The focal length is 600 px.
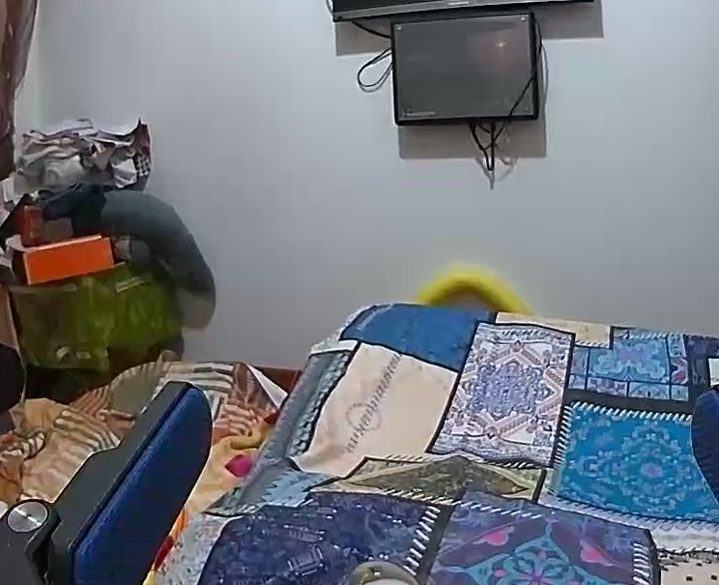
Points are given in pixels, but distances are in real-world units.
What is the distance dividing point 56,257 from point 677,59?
71.61 inches

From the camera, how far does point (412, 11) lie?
147.7cm

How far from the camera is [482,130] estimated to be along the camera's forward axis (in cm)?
156.8

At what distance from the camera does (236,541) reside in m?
0.545

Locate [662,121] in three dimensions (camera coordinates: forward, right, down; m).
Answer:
(1.388, 0.796, -0.445)

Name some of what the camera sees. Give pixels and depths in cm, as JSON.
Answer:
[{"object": "blue patchwork quilt", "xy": [620, 458], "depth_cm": 72.8}]

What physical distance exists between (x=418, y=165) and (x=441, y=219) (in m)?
0.164

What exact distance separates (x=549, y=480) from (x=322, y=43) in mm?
1426

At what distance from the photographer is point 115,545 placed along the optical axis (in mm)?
91

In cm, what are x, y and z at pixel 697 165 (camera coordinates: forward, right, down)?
(138.5, 89.6, -32.6)

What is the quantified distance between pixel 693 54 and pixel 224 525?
151.7 centimetres

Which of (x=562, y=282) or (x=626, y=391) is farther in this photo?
(x=562, y=282)

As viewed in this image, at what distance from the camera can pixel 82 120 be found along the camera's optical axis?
1.930 metres

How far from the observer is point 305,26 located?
5.450 ft

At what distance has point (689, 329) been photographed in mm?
1514

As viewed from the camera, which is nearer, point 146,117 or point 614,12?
point 614,12

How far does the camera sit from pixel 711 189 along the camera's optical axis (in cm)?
138.7

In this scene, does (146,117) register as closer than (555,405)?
No
